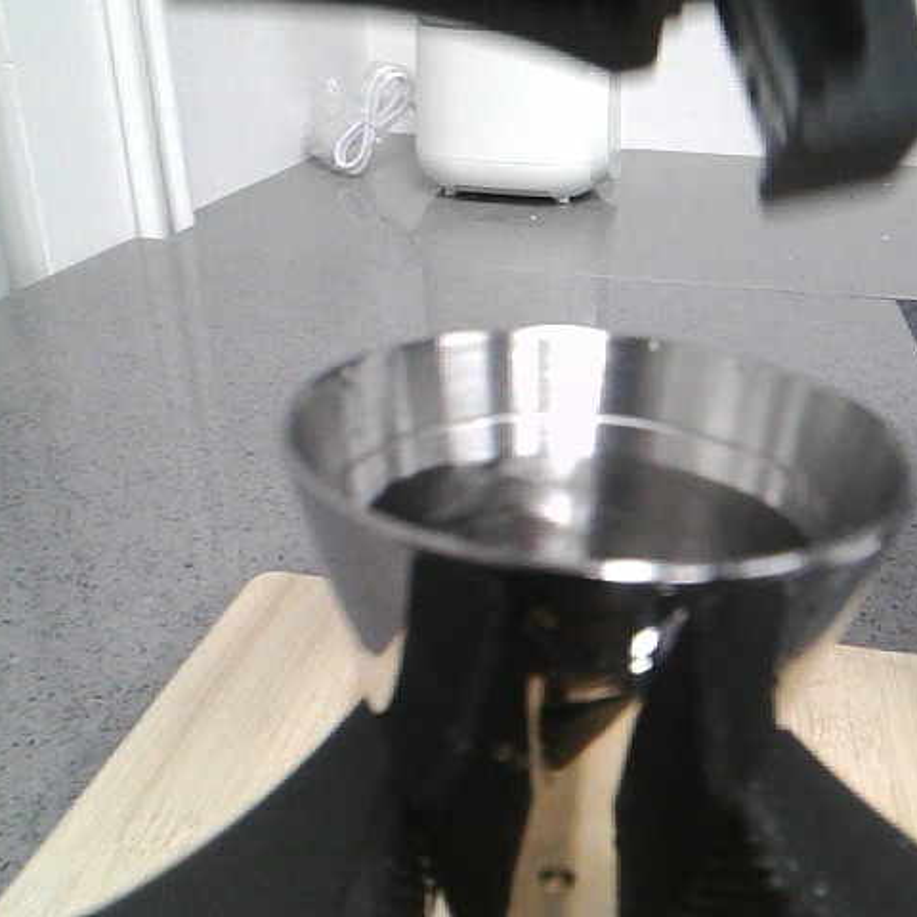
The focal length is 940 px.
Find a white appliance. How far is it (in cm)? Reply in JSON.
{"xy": [514, 119], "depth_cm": 89.9}
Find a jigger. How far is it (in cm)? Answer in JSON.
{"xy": [595, 539], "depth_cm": 15.3}
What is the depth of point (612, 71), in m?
0.148
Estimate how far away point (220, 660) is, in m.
0.300
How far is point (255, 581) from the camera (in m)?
0.339
